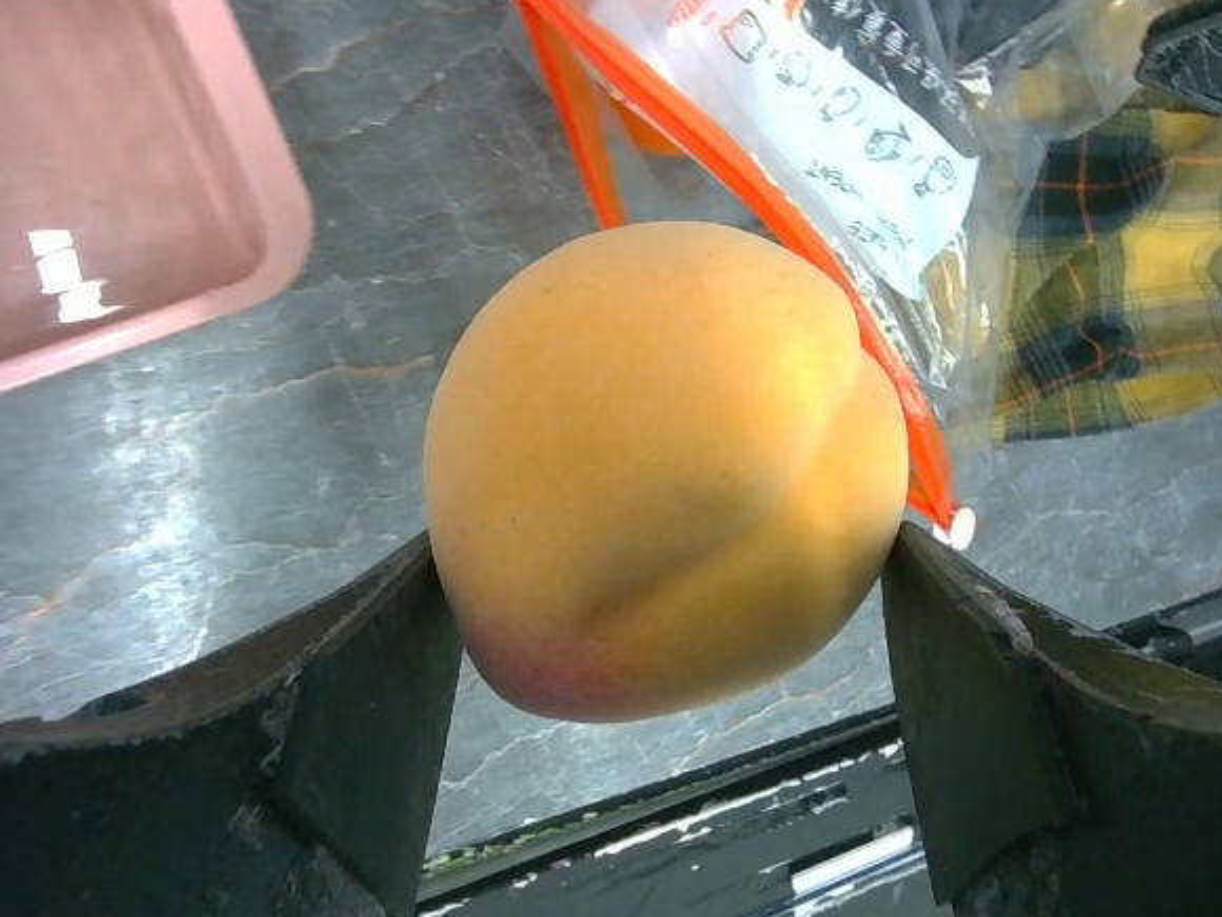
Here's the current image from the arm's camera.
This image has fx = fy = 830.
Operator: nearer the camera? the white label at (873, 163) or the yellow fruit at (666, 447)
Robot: The yellow fruit.
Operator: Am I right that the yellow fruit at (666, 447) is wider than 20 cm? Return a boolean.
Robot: False
